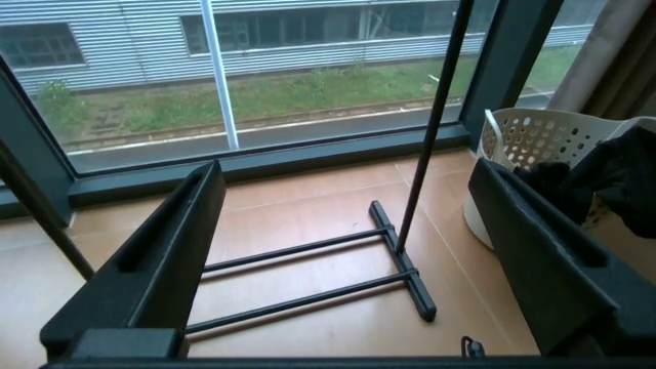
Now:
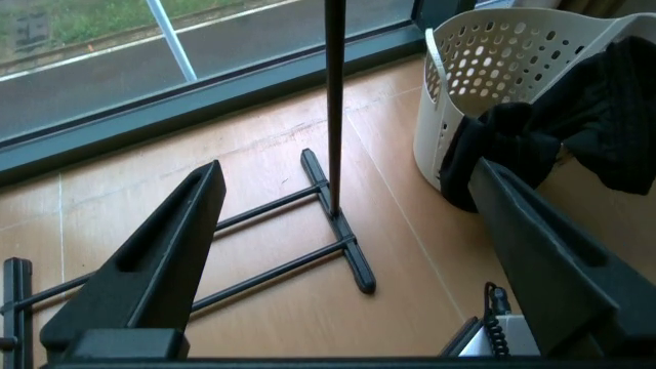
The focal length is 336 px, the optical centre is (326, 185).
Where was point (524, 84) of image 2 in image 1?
hidden
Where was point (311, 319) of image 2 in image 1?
out of view
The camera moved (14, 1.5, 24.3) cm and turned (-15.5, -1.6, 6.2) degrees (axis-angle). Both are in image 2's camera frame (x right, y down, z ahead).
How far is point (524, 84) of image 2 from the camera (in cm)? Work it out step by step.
In image 1: hidden, so can't triangulate
Estimated depth ≈ 86.0 cm
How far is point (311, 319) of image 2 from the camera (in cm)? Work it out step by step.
In image 1: out of view, so can't triangulate
Estimated depth ≈ 76.3 cm
